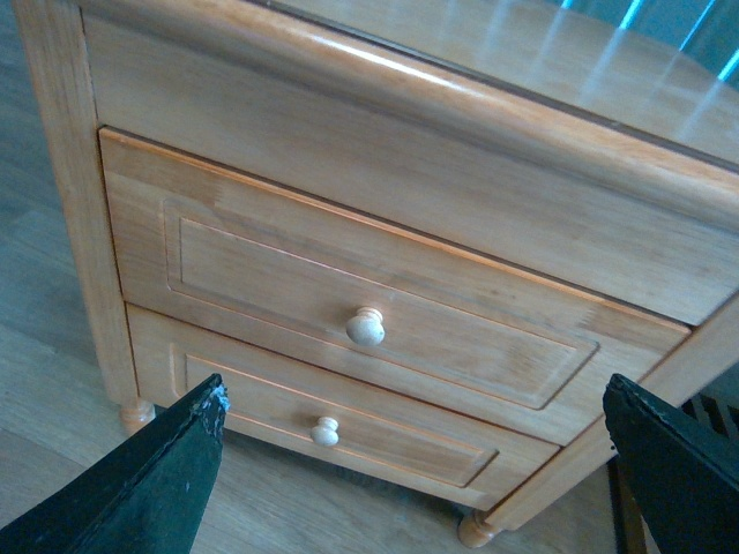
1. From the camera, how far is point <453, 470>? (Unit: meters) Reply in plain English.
The z-distance from the camera to point <453, 470> is 0.426 m.
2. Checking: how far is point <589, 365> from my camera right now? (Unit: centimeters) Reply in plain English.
The depth of point <589, 365> is 30.3 cm.
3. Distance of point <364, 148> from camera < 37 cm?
Yes
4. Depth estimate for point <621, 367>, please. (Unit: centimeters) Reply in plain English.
The estimated depth of point <621, 367> from the camera is 29.9 cm.
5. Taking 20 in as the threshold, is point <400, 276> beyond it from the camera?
No
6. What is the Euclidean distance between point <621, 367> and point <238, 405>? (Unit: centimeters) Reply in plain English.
The Euclidean distance from point <621, 367> to point <238, 405> measures 32.0 cm.
